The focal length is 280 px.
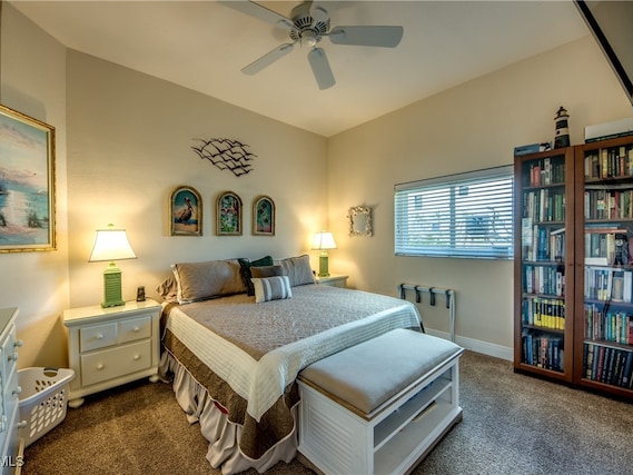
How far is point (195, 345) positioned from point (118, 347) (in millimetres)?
739

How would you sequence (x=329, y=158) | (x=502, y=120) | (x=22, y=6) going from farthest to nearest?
1. (x=329, y=158)
2. (x=502, y=120)
3. (x=22, y=6)

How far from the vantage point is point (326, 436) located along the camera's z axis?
1.40 m

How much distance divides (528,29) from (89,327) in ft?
13.3

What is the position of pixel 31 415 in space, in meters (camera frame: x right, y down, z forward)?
(-1.69, 1.05, 1.55)

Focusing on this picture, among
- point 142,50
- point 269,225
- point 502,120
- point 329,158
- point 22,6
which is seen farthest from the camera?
point 329,158

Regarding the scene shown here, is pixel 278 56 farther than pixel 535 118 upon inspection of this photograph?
No

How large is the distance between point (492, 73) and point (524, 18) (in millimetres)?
736

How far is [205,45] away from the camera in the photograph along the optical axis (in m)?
2.26

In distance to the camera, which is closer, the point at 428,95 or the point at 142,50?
the point at 142,50

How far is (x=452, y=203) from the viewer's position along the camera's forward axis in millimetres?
3159

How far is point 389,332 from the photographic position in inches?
81.9

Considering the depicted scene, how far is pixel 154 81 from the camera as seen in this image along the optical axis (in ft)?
8.88

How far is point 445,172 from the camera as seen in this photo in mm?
3168

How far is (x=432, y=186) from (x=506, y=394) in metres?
2.09

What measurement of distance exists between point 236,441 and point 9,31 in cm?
300

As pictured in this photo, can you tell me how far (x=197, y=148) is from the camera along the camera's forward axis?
3007mm

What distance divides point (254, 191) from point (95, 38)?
198cm

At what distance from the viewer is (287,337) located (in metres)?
1.67

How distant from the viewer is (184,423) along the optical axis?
5.92 ft

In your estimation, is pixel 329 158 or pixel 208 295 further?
pixel 329 158

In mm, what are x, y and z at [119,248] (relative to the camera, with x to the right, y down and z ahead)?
(-1638, 92, 2219)

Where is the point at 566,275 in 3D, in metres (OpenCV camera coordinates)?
(1.99, 0.30, 2.31)
